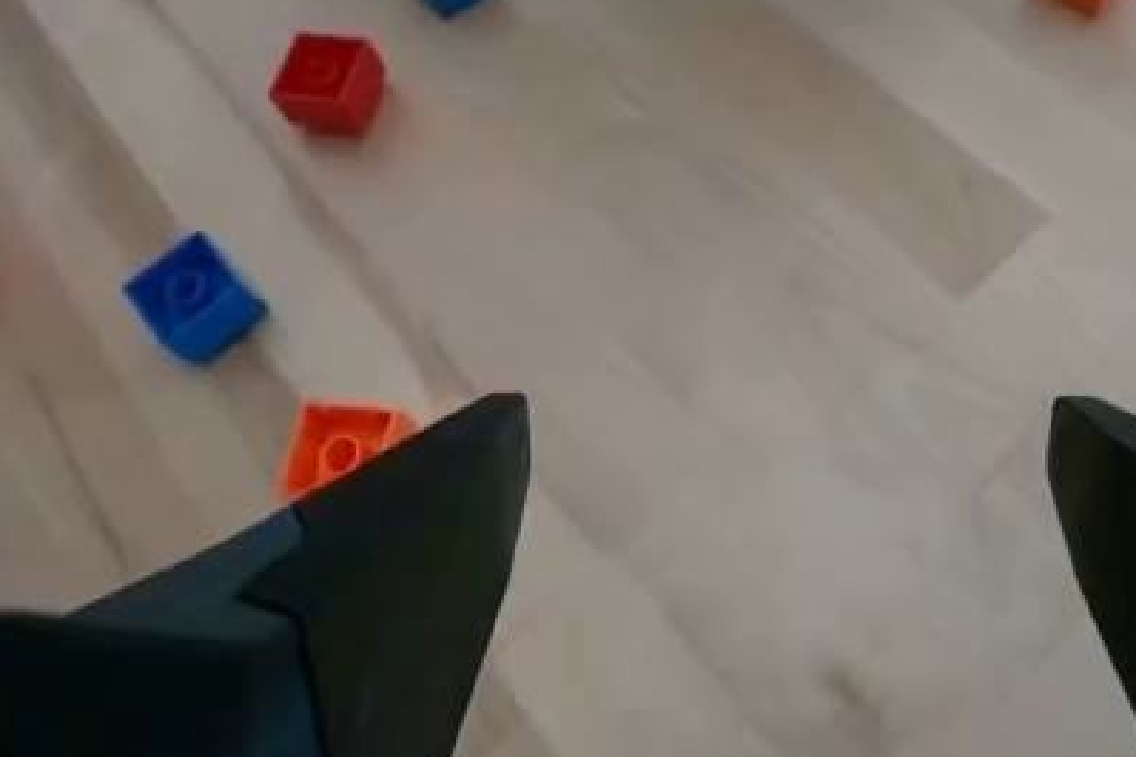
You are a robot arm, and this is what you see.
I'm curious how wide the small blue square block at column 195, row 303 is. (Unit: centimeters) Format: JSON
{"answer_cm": 3.2}

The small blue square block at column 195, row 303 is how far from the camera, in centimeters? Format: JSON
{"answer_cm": 31.6}

